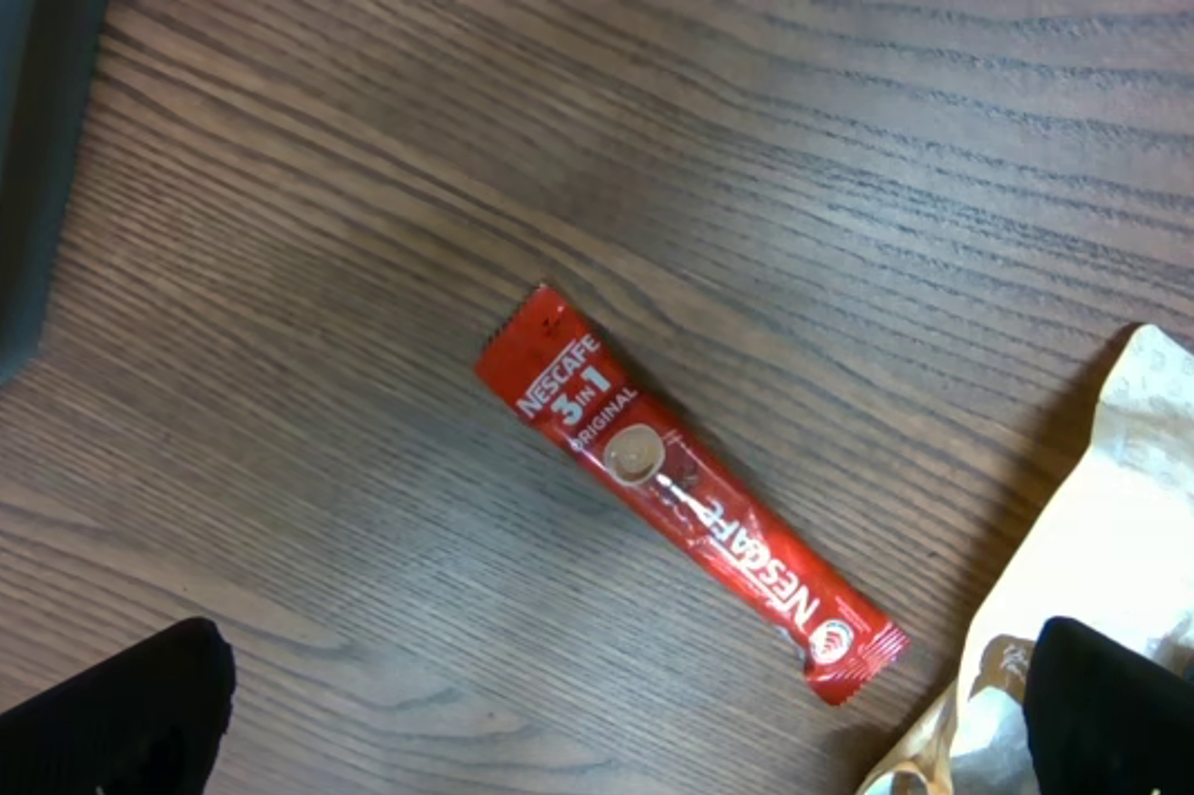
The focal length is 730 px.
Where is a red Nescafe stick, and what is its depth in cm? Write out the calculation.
Location: (549, 370)
Endpoints: (506, 323), (868, 680)
Size in the image = sqrt((868 - 506)^2 + (680 - 323)^2) = 508 px
Real size ≈ 15.6 cm
Distance = focal length * real size / size in the image = 730 * 15.6 / 508 = 22.4 cm
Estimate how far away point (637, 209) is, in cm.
20.2
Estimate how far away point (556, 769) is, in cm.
25.9
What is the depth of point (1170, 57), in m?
0.18
